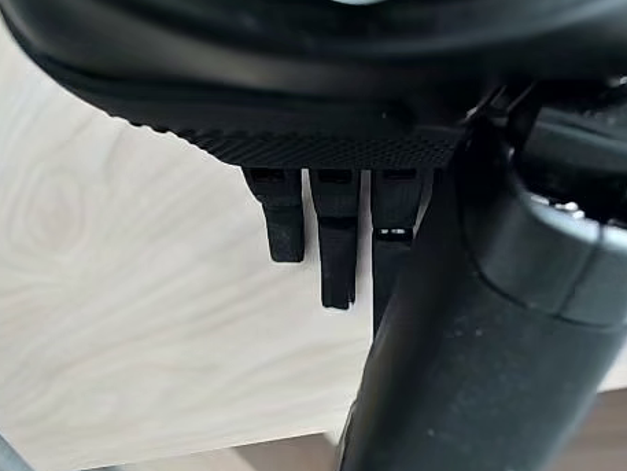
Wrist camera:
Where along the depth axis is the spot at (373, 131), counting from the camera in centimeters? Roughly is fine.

6 cm

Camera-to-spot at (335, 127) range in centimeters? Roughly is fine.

6 cm

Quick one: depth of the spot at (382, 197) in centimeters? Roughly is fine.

14 cm

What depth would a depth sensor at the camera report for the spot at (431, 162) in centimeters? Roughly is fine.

8 cm

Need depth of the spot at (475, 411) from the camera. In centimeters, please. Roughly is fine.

6 cm

